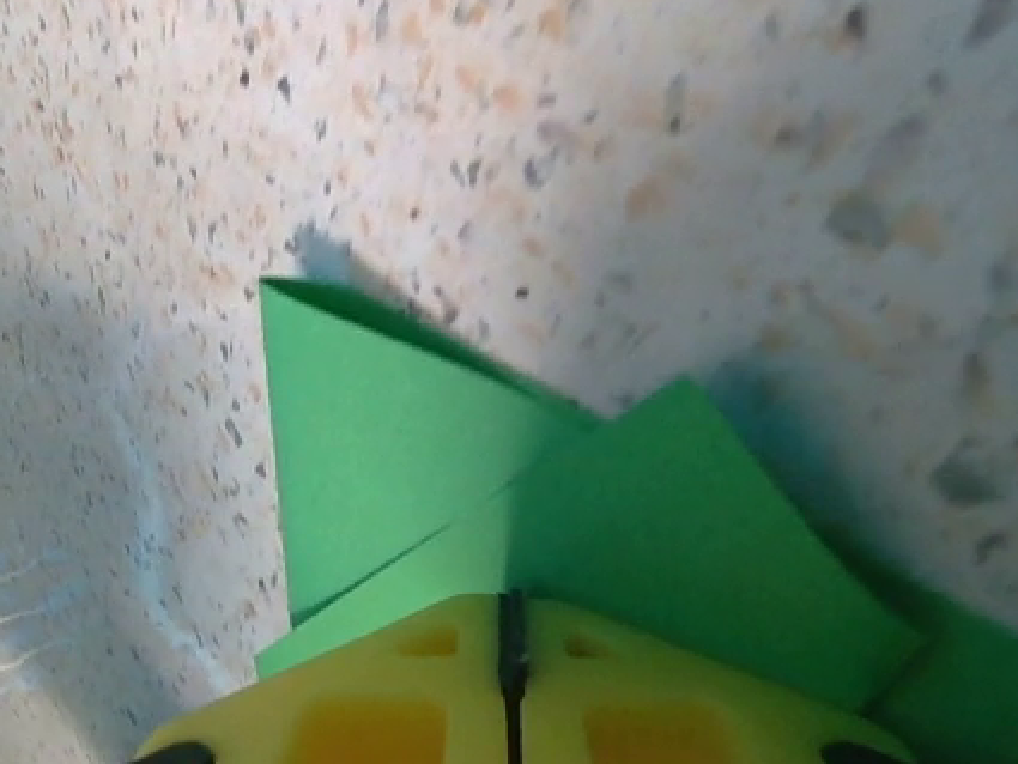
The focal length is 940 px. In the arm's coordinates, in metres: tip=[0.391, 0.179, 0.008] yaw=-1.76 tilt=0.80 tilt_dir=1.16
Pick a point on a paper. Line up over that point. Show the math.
Paper: at (619, 513)
Spot straight below the gripper: (530, 632)
Error right in the picture ≈ 0.013 m
Error up in the picture ≈ 0.019 m
Picture right, in the arm's axes = (cos(yaw), sin(yaw)) = (cos(-1.76), sin(-1.76)) = (-0.188, -0.982)
Picture up, in the arm's axes = (-sin(yaw), cos(yaw)) = (0.982, -0.188)
Move = error right * picture right + error up * picture up = 0.013 * (-0.188, -0.982) + 0.019 * (0.982, -0.188) = (0.016, -0.016) m
Target = tip + move = (0.391, 0.179) + (0.016, -0.016) = (0.407, 0.163) m
Length of the move = sqrt(0.016^2 + (-0.016)^2) = 0.023 m
Already lined up (within 0.02 m)? 0.023 >= 0.02, so no
